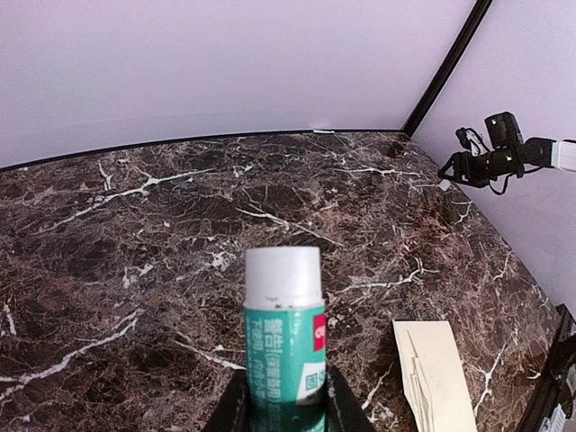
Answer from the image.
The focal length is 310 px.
Prompt: Work out how far the green glue stick at <284, 335> is from the camera's viewpoint.
Response: 7.4 cm

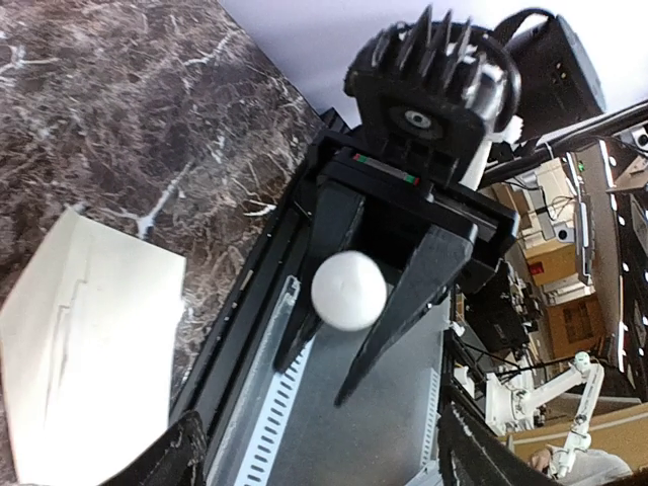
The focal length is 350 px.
Prompt: Work out how far point <123, 96> is from the camera's viewpoint.
Response: 31.3 cm

